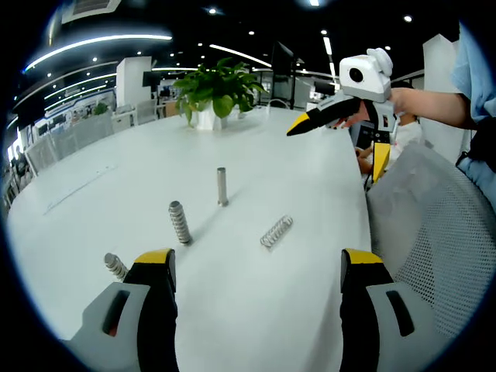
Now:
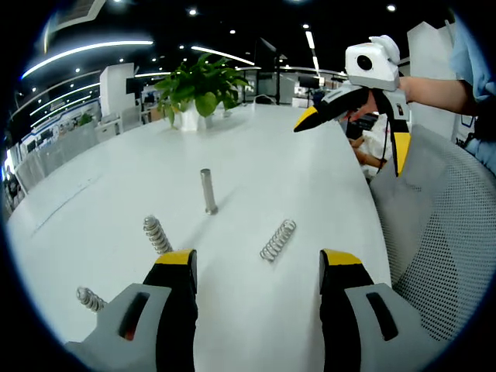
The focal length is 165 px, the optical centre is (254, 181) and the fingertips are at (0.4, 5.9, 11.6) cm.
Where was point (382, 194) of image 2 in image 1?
[377, 202]
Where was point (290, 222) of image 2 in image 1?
[288, 218]
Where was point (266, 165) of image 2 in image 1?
[274, 167]
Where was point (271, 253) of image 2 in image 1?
[269, 241]
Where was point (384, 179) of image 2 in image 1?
[380, 188]
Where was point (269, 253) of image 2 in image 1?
[267, 241]
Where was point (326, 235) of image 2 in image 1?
[319, 232]
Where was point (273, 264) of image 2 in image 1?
[270, 250]
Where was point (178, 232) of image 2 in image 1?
[193, 220]
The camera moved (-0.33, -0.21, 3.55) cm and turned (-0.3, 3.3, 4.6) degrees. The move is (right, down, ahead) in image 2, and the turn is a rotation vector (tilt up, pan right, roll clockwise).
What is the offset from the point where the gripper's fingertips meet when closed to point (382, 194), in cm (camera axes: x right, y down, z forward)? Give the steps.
In image 1: (377, 202)
Lens distortion: too large to triangulate
Depth ≈ 21.6 cm
Right of the camera ≈ 21.6 cm
Down from the camera ≈ 2.1 cm
Offset = (right, down, depth) − fingertips = (21.6, 2.1, 21.6) − (0.4, 5.9, 11.6) = (21.2, -3.8, 10.0) cm
Between the fingers? no
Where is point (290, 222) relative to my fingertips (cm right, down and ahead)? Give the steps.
In image 1: (288, 218)
Lens distortion: small
With the camera's turn undone = (288, 218) rotated by (0.3, -3.3, -4.6) degrees = (281, 214)
Parallax in x = 281 − 290 = -9 px, too small to triangulate
Depth ≈ 17.5 cm
Right of the camera ≈ 3.9 cm
Down from the camera ≈ 4.6 cm
Offset = (right, down, depth) − fingertips = (3.9, 4.6, 17.5) − (0.4, 5.9, 11.6) = (3.5, -1.3, 5.9) cm
Between the fingers? no
